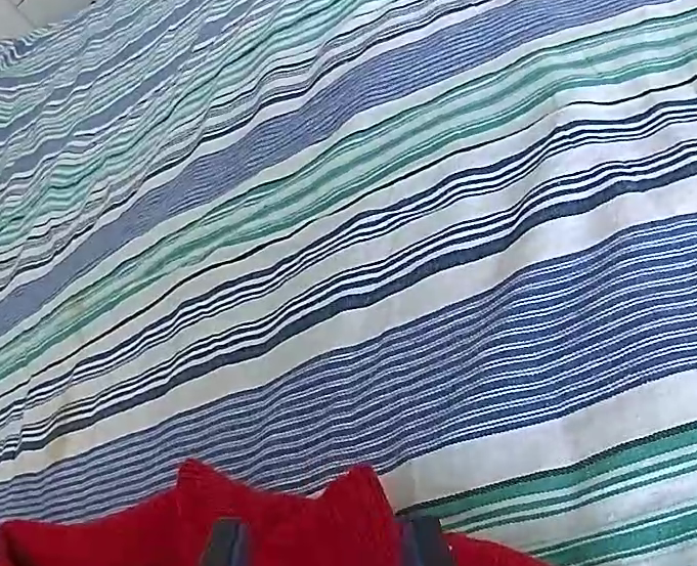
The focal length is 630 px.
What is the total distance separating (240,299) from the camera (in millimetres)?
287

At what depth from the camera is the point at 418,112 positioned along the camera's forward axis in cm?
30.3

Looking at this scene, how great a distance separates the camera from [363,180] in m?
0.290

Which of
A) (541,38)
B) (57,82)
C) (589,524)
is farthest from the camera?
(57,82)

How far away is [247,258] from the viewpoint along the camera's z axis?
305 millimetres

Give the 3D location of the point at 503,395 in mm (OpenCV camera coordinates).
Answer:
(46, 33, 183)

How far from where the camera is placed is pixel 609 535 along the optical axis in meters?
0.141

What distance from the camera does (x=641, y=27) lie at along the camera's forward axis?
0.853 ft

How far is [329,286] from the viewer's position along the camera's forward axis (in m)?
0.257

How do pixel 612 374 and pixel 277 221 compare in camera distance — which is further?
pixel 277 221

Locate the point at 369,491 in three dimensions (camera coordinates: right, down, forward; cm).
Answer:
(0.7, 6.1, 17.8)

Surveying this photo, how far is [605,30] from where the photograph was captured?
0.271 metres

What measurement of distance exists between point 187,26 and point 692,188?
2.246 ft

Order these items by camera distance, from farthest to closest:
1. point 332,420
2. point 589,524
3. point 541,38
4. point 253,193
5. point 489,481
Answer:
1. point 253,193
2. point 541,38
3. point 332,420
4. point 489,481
5. point 589,524

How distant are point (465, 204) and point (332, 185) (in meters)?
0.081

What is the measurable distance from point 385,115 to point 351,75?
6.4cm

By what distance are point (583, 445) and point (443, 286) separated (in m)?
0.082

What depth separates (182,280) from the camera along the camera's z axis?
1.064ft

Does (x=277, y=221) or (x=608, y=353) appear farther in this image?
(x=277, y=221)

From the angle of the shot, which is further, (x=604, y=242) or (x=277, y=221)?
(x=277, y=221)

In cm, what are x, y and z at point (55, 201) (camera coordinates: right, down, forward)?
(-28.4, -8.7, 57.1)

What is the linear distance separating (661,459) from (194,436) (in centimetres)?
18.0

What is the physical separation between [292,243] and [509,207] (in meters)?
0.107
